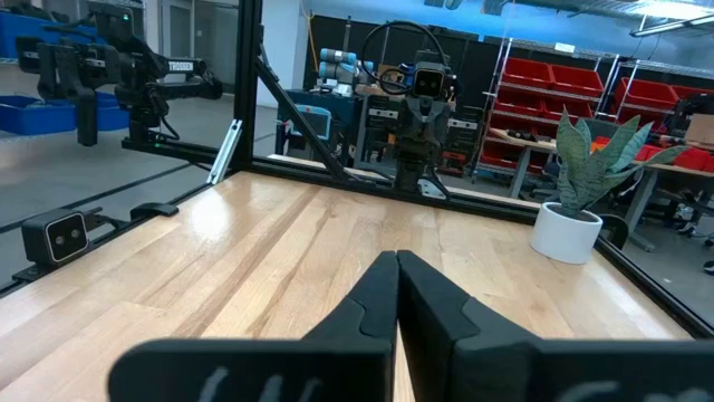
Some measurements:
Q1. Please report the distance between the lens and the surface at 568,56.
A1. In this image, the depth of the surface at 568,56 is roughly 3.85 m.

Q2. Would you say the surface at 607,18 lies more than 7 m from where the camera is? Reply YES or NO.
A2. NO

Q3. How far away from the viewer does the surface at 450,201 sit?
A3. The distance from the camera to the surface at 450,201 is 0.74 m.

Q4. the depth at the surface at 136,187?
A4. The distance between the lens and the surface at 136,187 is 2.68 m.

